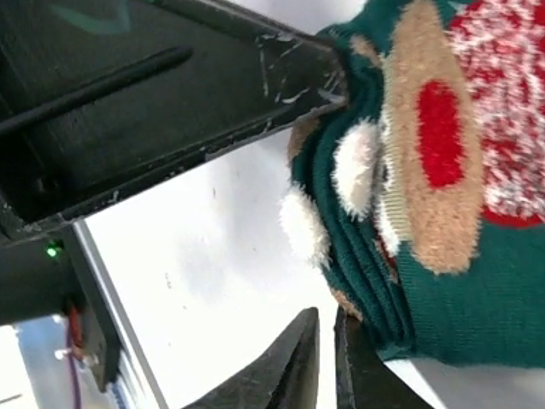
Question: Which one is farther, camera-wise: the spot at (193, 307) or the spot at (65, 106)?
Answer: the spot at (193, 307)

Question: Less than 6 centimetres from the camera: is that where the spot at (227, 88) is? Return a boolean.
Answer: false

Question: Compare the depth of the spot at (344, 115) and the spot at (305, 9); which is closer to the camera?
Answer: the spot at (344, 115)

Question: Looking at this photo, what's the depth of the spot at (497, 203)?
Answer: 10.1 centimetres

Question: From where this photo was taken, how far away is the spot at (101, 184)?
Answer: 14.4 centimetres

